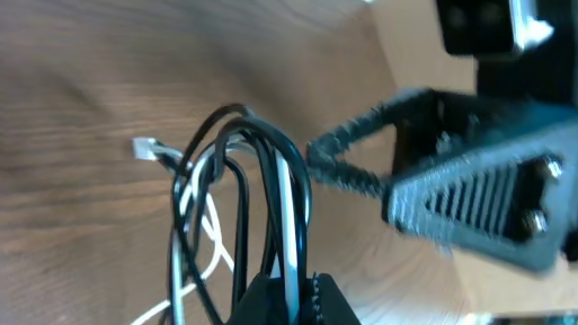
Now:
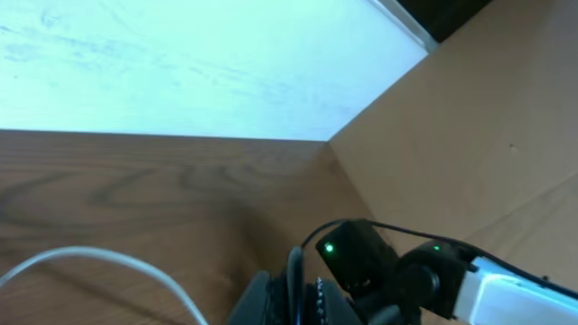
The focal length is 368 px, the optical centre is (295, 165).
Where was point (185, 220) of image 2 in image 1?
[197, 30]
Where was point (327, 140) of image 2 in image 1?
[367, 1]
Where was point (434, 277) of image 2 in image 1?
moved
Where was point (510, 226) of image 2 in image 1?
hidden
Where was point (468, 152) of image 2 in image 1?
hidden
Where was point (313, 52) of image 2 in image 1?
out of view
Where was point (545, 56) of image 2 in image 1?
out of view
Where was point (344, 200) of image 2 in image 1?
[372, 69]
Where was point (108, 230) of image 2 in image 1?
[104, 11]
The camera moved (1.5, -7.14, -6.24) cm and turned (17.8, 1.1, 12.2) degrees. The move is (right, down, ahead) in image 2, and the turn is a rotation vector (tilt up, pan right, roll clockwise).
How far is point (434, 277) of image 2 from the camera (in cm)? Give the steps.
In image 1: it moved, so can't triangulate
Depth ~ 34.7 cm
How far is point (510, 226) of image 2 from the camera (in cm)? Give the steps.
In image 1: hidden, so can't triangulate
Depth ~ 82.0 cm
